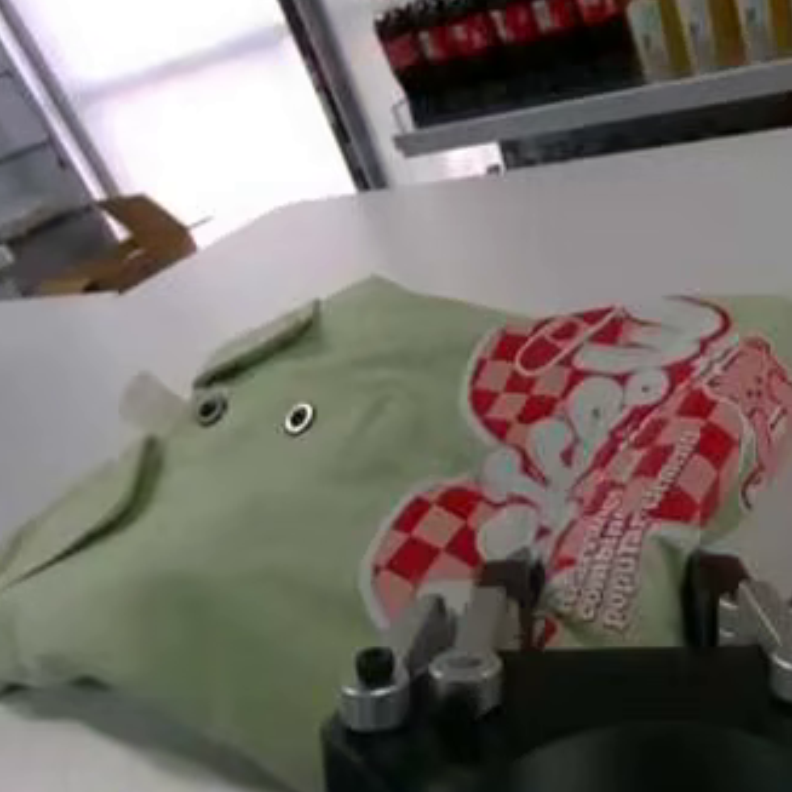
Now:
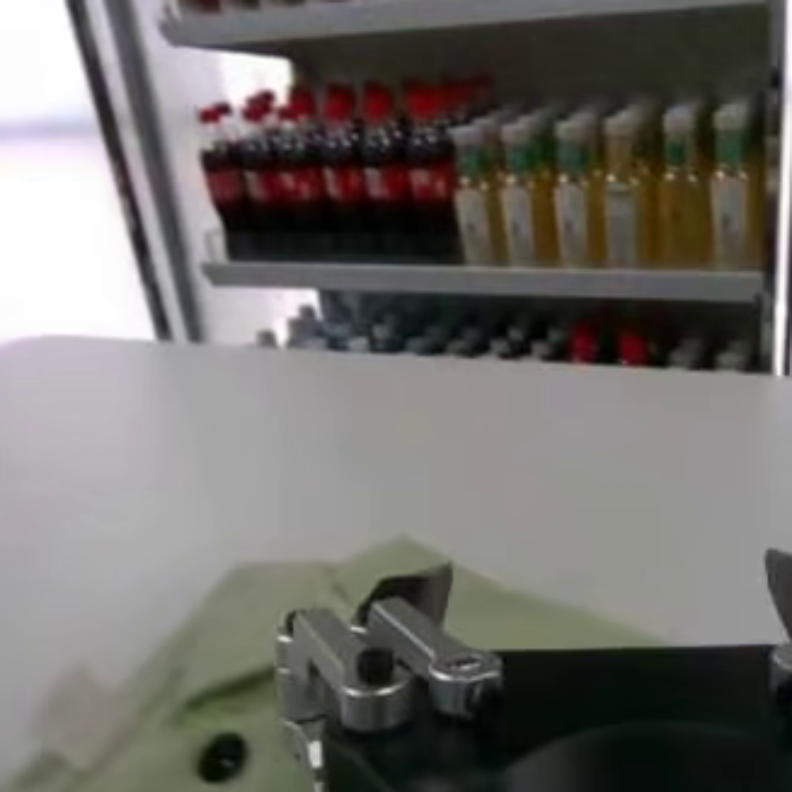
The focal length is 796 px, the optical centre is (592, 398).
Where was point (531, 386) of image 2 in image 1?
[753, 151]
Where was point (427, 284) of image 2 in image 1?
[610, 113]
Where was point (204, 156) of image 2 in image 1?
[378, 27]
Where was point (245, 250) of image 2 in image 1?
[430, 115]
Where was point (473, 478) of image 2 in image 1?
[714, 234]
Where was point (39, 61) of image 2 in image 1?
out of view
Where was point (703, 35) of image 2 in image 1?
out of view
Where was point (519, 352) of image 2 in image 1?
hidden
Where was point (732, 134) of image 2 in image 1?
out of view
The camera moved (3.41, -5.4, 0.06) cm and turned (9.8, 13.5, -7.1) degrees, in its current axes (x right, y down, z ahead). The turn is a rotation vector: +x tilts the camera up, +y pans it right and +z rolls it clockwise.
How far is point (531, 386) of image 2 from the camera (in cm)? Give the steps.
In image 1: (753, 151)
Lens distortion: small
Corrected for the turn = (753, 151) rotated by (-9.8, -13.5, 7.1) degrees = (580, 307)
Shift in y = 307 - 386 = -79 px
Pixels from centre = 307 - 398 = -91 px
Depth = (focal length * move down - pixels from centre * move ahead) / shift = (796 * (-5.4) - (-91) * 0.06) / (-79) = (-4298.4 - (-5.46)) / (-79) = -4292.94 / (-79) = 54.3 cm
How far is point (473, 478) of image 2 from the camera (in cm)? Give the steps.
In image 1: (714, 234)
Lens distortion: small
Corrected for the turn = (714, 234) rotated by (-9.8, -13.5, 7.1) degrees = (535, 378)
Shift in y = 378 - 478 = -100 px
Pixels from centre = 378 - 398 = -20 px
Depth = (focal length * move down - pixels from centre * move ahead) / shift = (796 * (-5.4) - (-20) * 0.06) / (-100) = (-4298.4 - (-1.2)) / (-100) = -4297.2 / (-100) = 43.0 cm
